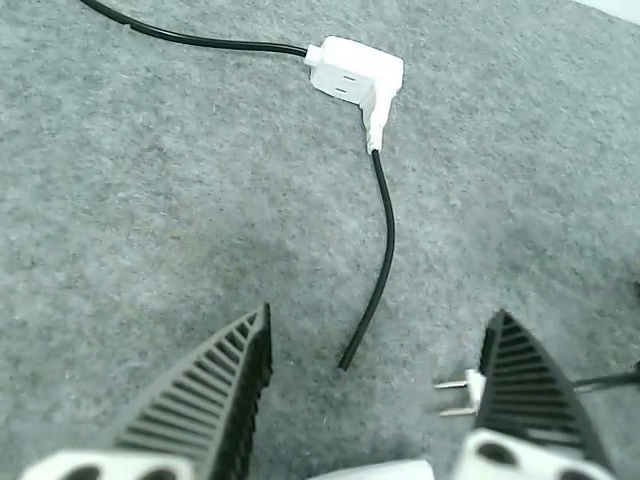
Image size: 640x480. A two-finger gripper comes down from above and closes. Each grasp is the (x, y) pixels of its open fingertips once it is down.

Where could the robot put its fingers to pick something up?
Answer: [[282, 72], [404, 137]]

